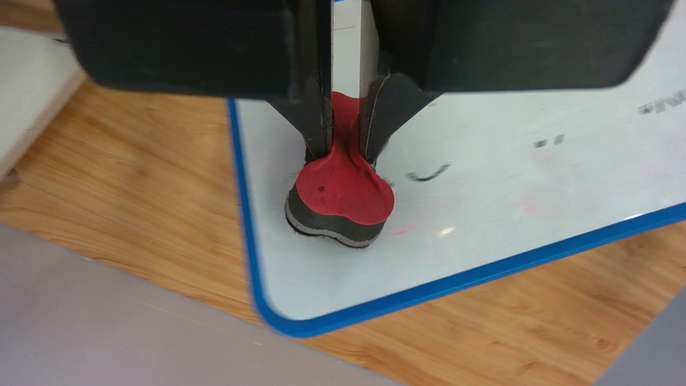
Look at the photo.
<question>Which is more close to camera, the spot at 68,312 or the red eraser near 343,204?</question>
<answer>the red eraser near 343,204</answer>
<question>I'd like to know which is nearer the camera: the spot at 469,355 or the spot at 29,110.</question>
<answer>the spot at 29,110</answer>
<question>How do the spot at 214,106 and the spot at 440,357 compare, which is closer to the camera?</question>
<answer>the spot at 214,106</answer>
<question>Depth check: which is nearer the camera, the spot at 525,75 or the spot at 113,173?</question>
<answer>the spot at 525,75</answer>
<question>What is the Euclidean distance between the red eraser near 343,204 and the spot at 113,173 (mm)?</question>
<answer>262 mm</answer>
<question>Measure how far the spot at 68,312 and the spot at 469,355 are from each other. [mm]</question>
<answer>386 mm</answer>
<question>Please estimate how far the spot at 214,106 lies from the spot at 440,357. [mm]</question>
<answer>350 mm</answer>
